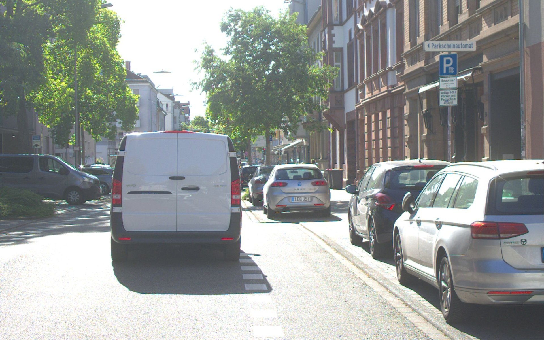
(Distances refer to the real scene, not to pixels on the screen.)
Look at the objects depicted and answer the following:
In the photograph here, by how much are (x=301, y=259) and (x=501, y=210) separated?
6.65m

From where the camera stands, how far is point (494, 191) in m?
8.34

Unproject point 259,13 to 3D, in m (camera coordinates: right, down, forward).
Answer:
(-0.43, -6.14, 39.12)

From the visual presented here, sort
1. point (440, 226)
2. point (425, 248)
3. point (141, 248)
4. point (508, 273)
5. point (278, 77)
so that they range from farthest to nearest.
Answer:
point (278, 77), point (141, 248), point (425, 248), point (440, 226), point (508, 273)

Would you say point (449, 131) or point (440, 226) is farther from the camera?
point (449, 131)

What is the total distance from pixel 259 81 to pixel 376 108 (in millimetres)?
5395

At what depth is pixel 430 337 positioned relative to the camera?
27.6ft

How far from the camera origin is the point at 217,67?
4155 cm

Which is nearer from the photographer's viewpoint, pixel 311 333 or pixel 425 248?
pixel 311 333

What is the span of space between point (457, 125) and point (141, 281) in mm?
20161

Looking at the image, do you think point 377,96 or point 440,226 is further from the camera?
point 377,96

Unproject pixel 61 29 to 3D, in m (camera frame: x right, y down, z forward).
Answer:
(-8.61, -5.60, 40.02)

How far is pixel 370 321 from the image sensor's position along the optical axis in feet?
30.5

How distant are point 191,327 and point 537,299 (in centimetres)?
299

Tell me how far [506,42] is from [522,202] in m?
15.4

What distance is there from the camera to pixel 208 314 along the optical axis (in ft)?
31.5

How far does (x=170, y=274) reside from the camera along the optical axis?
41.6 ft

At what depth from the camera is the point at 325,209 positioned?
1035 inches

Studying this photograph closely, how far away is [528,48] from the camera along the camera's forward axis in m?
21.3

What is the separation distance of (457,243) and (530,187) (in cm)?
84

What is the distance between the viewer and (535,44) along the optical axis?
67.5ft

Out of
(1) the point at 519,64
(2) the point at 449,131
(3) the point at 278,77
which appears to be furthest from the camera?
(3) the point at 278,77

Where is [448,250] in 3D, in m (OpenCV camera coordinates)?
(1.69, 0.79, 9.23)
